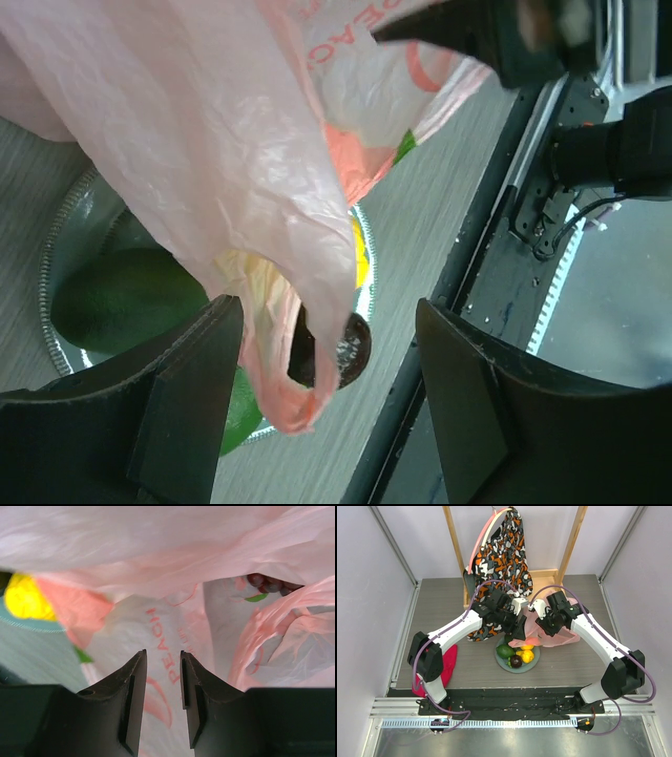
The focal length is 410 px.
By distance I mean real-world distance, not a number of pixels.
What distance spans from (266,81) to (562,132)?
1.332ft

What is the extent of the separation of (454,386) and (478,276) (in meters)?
0.325

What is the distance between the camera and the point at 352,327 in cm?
27.1

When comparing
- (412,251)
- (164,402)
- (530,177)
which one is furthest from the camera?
(530,177)

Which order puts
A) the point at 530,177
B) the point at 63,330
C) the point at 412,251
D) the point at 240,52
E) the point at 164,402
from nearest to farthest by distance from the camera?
the point at 164,402 < the point at 240,52 < the point at 63,330 < the point at 412,251 < the point at 530,177

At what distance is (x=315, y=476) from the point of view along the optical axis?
0.339m

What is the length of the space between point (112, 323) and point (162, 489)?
0.481 feet

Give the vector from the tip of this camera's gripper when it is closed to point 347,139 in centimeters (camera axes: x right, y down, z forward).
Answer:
(0.9, -8.3, 8.2)

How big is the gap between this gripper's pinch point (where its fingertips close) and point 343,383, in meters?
0.141

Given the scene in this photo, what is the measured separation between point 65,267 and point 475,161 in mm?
341

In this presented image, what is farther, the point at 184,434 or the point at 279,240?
the point at 279,240

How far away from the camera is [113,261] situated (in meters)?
0.216

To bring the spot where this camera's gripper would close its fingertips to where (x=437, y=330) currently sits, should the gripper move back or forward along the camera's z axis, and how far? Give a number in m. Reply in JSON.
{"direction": "back", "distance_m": 0.031}

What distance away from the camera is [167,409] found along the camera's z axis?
0.082 metres

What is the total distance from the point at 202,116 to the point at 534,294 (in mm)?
418

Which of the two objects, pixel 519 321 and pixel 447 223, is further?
pixel 519 321

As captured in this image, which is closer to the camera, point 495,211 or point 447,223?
point 447,223

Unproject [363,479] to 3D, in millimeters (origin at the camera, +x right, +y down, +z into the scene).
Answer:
(24, 204, 371)

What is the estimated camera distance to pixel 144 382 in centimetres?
7.3

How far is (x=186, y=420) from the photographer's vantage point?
0.092 metres

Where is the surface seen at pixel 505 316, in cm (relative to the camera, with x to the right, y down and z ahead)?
(17.5, 6.4, 42.5)

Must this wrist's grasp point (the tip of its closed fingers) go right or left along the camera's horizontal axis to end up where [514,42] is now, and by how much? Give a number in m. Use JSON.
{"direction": "right", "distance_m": 0.041}

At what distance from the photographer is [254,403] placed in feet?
0.788

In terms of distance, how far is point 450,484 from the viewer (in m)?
0.107

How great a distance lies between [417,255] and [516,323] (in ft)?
0.497

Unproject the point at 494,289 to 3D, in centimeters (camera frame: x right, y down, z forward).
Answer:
(15.9, 3.5, 41.6)

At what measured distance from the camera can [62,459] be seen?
55 mm
